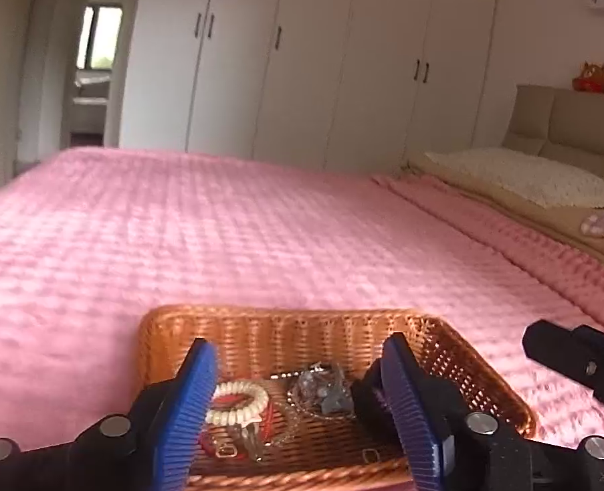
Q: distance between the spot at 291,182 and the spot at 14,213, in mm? 798
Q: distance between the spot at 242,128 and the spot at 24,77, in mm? 2577
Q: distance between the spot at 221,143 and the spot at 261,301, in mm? 1750
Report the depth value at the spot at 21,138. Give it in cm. 311.1
